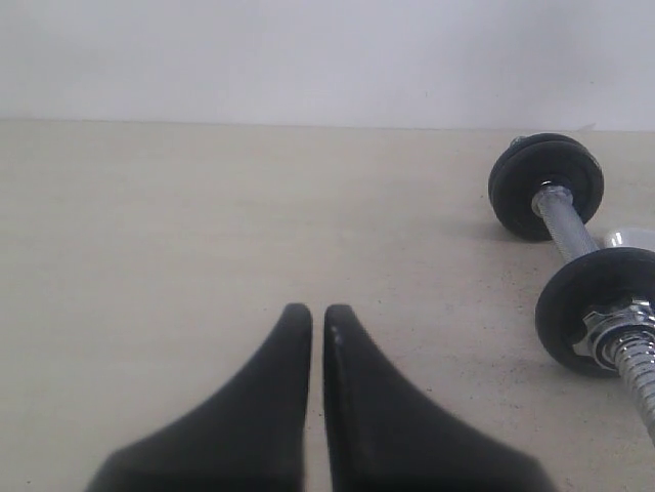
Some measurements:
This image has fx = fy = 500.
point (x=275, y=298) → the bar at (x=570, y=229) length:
0.232 meters
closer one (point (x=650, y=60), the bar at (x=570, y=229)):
the bar at (x=570, y=229)
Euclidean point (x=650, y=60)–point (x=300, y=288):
0.529 meters
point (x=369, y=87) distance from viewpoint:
0.656 meters
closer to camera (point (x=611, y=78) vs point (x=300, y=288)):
point (x=300, y=288)
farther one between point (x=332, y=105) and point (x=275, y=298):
point (x=332, y=105)
